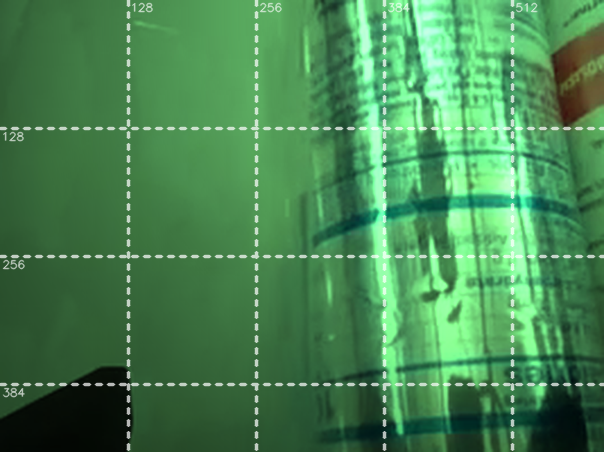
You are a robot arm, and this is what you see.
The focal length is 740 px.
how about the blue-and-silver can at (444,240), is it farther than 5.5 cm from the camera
Yes.
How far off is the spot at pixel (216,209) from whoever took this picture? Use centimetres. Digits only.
17.1
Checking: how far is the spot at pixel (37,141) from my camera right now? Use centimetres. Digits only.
17.1
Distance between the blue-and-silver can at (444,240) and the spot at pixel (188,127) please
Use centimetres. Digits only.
8.0
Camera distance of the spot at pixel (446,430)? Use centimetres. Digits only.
11.1
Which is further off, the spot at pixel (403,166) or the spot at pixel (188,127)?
spot at pixel (188,127)
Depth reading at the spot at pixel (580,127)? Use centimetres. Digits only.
14.5
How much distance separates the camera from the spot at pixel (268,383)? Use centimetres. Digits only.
15.9
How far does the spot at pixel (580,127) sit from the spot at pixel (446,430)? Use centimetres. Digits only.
6.9
